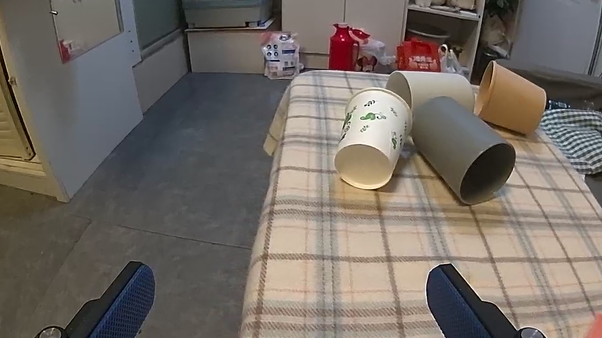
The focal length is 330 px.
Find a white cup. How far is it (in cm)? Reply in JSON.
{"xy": [375, 131], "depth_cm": 28.1}
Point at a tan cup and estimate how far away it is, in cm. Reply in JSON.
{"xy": [511, 102], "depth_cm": 36.1}
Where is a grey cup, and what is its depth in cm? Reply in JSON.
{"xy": [478, 153], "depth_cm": 24.8}
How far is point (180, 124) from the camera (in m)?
1.435
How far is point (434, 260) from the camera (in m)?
0.234
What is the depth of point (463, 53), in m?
1.849
